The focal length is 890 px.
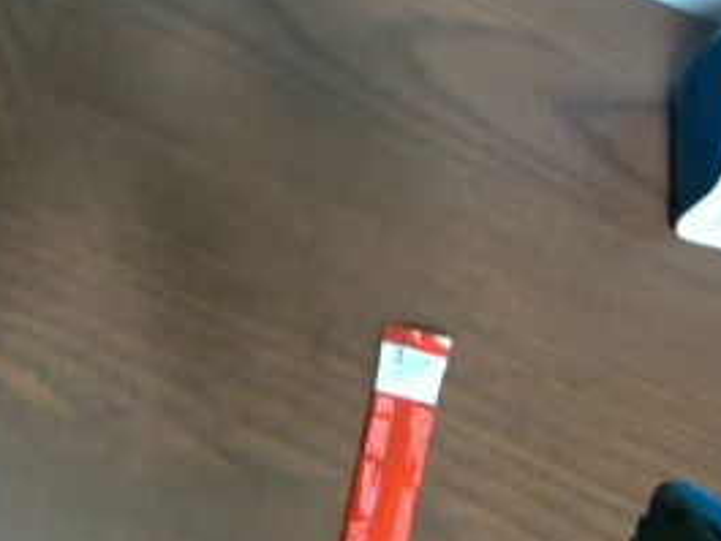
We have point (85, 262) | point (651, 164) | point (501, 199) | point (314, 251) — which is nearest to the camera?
point (85, 262)

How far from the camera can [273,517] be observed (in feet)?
1.309

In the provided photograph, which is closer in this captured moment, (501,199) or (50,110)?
(50,110)

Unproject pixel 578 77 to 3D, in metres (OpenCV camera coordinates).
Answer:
(0.127, -0.114, 0.526)

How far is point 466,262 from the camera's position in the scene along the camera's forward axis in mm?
467

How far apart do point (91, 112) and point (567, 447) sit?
28.9 centimetres

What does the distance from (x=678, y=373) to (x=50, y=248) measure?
0.329m

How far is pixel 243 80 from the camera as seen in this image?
1.498 ft

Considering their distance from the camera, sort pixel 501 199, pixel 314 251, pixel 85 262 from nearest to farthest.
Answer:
pixel 85 262
pixel 314 251
pixel 501 199

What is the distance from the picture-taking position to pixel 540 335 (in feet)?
1.534

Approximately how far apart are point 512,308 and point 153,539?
21.2 cm

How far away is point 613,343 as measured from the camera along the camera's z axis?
0.480 metres

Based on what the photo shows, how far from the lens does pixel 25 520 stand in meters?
0.365

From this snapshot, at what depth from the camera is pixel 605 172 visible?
51.1 cm

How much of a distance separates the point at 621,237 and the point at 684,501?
0.427 m

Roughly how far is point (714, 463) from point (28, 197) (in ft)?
1.213

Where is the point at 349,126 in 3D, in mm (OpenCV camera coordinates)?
(-7, -77, 469)

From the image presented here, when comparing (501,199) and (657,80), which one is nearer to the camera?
(501,199)

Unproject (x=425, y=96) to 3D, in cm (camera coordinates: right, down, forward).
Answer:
(3.5, -9.7, 48.9)

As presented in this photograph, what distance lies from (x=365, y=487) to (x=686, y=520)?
13.10 inches

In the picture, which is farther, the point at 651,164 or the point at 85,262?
the point at 651,164

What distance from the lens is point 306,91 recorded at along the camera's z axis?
0.467m

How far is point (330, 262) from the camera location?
0.443m
